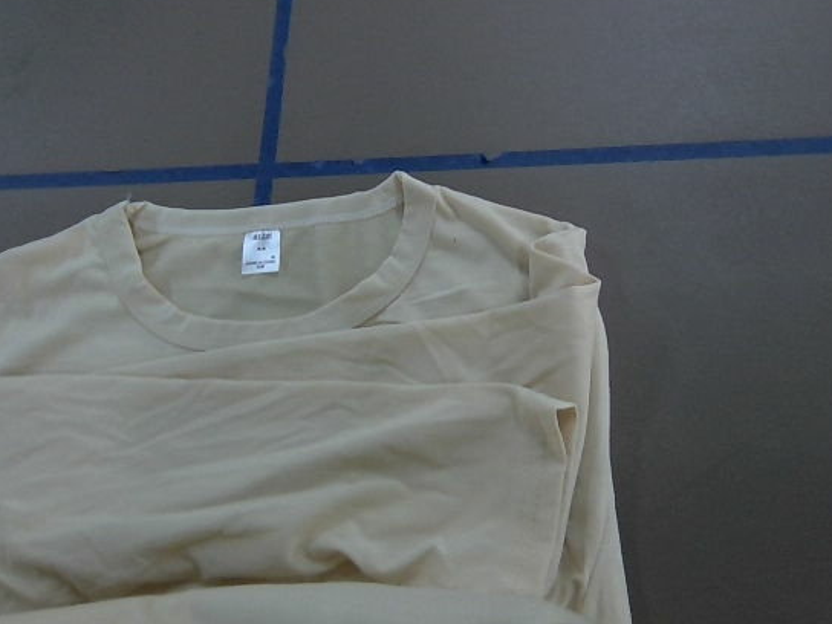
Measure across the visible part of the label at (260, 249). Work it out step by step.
Real size ≈ 2.4 cm
Endpoints: (260, 231), (260, 273)
Size in pixels = 273 − 231 = 42 px
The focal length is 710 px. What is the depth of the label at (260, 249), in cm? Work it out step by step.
Depth = focal length × real size / size in pixels = 710 × 2.4 / 42 = 40.6 cm
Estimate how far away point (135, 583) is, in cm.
32.5
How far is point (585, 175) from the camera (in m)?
0.39
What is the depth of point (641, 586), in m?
0.31
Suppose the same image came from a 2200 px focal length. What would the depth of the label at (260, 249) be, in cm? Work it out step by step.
Depth = focal length × real size / size in pixels = 2200 × 2.4 / 42 = 125.7 cm
